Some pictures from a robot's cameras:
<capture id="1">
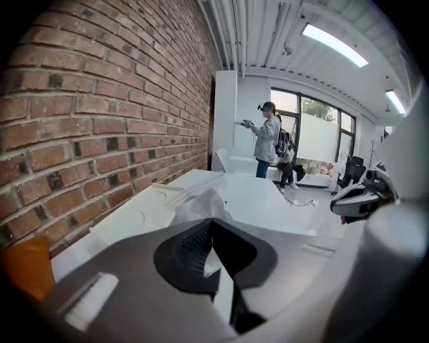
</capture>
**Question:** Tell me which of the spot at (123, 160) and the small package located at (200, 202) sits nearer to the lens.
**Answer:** the small package located at (200, 202)

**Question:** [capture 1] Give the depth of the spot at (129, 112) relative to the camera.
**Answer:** around 27.1 cm

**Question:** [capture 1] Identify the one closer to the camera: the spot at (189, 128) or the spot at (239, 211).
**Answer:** the spot at (239, 211)

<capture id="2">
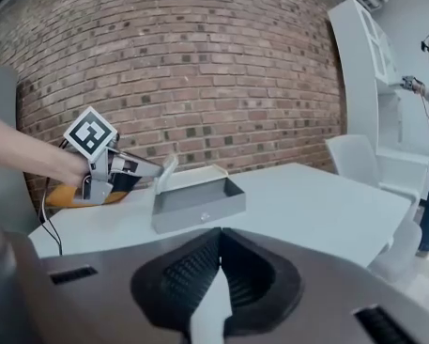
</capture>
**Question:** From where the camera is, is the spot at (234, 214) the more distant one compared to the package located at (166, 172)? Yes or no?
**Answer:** yes

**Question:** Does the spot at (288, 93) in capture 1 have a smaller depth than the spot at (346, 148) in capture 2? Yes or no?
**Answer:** no

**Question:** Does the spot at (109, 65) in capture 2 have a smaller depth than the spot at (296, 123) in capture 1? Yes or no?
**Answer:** yes

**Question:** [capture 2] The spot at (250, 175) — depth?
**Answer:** around 64.2 cm

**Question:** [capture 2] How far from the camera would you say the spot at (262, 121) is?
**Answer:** around 69.1 cm

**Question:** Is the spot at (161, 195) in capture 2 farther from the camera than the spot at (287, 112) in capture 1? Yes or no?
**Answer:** no

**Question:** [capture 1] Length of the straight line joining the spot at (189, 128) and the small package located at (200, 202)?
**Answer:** around 73.8 cm

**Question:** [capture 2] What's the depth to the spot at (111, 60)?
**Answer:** around 45.6 cm

